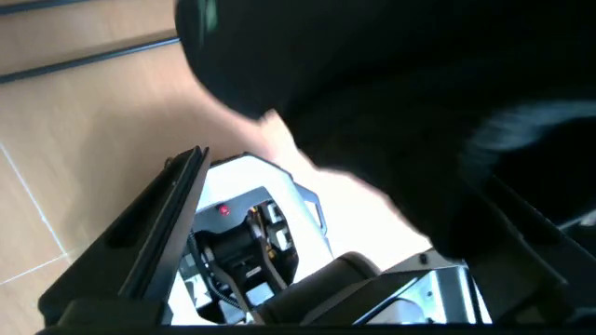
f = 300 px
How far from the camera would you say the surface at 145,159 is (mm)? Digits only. 987
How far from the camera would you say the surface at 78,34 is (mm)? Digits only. 888
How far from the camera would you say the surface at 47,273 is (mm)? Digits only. 881
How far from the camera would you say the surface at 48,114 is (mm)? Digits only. 867
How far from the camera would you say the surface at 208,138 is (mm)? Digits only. 1073
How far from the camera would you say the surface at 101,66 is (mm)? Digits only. 917
